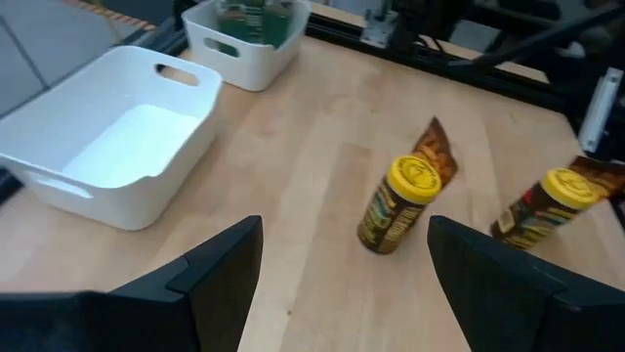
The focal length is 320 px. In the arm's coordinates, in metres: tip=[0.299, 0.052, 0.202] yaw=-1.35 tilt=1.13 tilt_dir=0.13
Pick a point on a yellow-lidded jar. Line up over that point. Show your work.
Yellow-lidded jar: pixel (398, 201)
Where the gripper would land: below the picture
Offset right in the picture ~ 0.087 m
Offset up in the picture ~ 0.121 m
Picture right, in the arm's axes = (cos(yaw), sin(yaw)) = (cos(-1.35), sin(-1.35)) = (0.219, -0.976)
Picture up, in the arm's axes = (-sin(yaw), cos(yaw)) = (0.976, 0.219)
Move = offset right * picture right + offset up * picture up = 0.087 * (0.219, -0.976) + 0.121 * (0.976, 0.219) = (0.137, -0.058) m
New position = tip + move = (0.299, 0.052) + (0.137, -0.058) = (0.436, -0.006) m
Length of the move = sqrt(0.137**2 + (-0.058)**2) = 0.149 m
Lined up before the move (within 0.02 m)? 0.149 >= 0.02, so no
